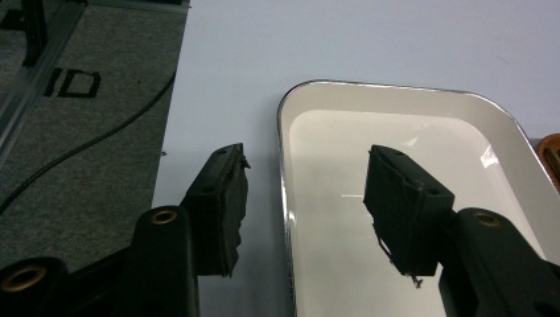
Question: How far off is the point at (25, 53) from whoever took this picture? Reply in plain English.
Answer: The distance between the lens and the point at (25, 53) is 88.8 cm.

Question: camera to the white tray seen at (396, 124) distance pls
Reply in plain English.
Answer: Looking through the camera, the white tray seen at (396, 124) is about 18.2 cm away.

Question: Tell me the distance from the viewpoint to the point at (94, 118). Reply in plain English.
Answer: Along the camera's viewing axis, the point at (94, 118) is 83.4 cm out.

Question: Which is more close to camera, the point at (99, 16) or the point at (367, 271)? Reply in plain English.
Answer: Between the point at (99, 16) and the point at (367, 271), the lens is nearest to the point at (367, 271).

Question: Depth to the point at (160, 40), please. Reply in plain English.
Answer: Looking through the camera, the point at (160, 40) is about 102.1 cm away.

Question: Estimate the camera's range to the point at (498, 155). Reply in plain English.
Answer: Along the camera's viewing axis, the point at (498, 155) is 17.8 cm out.

Question: How far off is the white tray seen at (396, 124) from the point at (25, 53)? Reply in plain English.
Answer: distance from the point at (25, 53) to the white tray seen at (396, 124) is roughly 116.0 cm

Question: Estimate how far from the lens the point at (53, 175) is. Reply in plain English.
Answer: The camera is separated from the point at (53, 175) by 74.0 cm.

